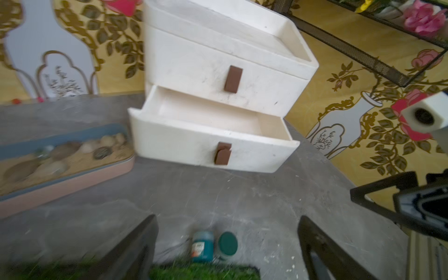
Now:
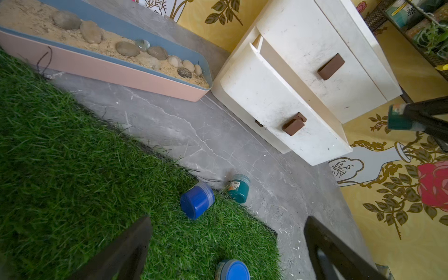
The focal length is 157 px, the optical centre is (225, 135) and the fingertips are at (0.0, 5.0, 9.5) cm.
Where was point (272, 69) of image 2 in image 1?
[166, 121]
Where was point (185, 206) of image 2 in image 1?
out of view
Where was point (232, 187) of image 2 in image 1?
[195, 253]
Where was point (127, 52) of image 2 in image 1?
[19, 175]
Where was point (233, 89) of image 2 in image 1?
[146, 151]
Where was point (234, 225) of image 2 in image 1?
out of view
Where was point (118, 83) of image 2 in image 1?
[25, 208]
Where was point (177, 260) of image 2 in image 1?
out of view
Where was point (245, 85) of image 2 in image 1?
[153, 145]
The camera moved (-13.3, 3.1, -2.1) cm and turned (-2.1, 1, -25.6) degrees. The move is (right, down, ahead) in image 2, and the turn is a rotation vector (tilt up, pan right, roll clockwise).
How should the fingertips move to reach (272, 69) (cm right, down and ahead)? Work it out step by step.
Same point in image 1: (166, 121)
Lens distortion: small
Without the rotation = (166, 121) rotated by (2.1, -1, 25.6) degrees = (176, 90)
Parallax in x = 176 - 272 = -96 px
Pixels from centre = 176 - 225 = -49 px
Depth = (focal length * move right - pixels from centre * move ahead) / parallax = (157 * (-13.3) - (-49) * (-2.1)) / (-96) = (-2088.1 - 102.9) / (-96) = -2191 / (-96) = 22.8 cm
Right of the camera ≈ 6.9 cm
Down from the camera ≈ -9.0 cm
Offset = (right, down, depth) - fingertips = (6.9, -9.0, 22.8) - (0.0, 5.0, 9.5) = (6.9, -14.0, 13.3) cm
Between the fingers? no
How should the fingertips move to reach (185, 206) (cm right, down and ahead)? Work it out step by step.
Same point in image 1: out of view, so can't triangulate
Depth by eye ≈ 19.7 cm
Right of the camera ≈ -5.0 cm
Down from the camera ≈ 8.4 cm
Offset = (right, down, depth) - fingertips = (-5.0, 8.4, 19.7) - (0.0, 5.0, 9.5) = (-5.0, 3.4, 10.2) cm
Between the fingers? no
